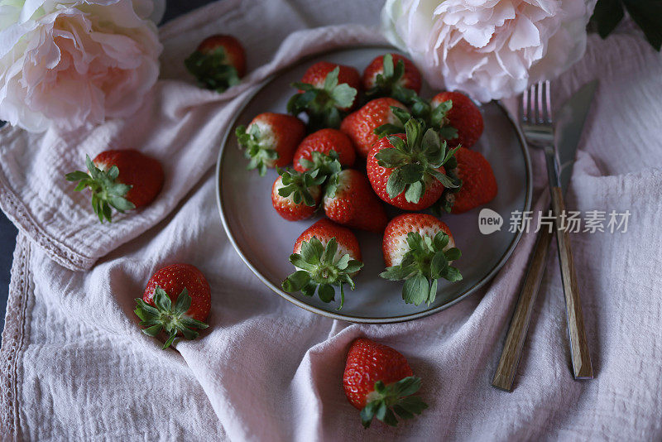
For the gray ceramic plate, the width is 20 centimetres.
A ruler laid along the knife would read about 20 centimetres.
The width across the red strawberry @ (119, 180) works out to 4 centimetres.
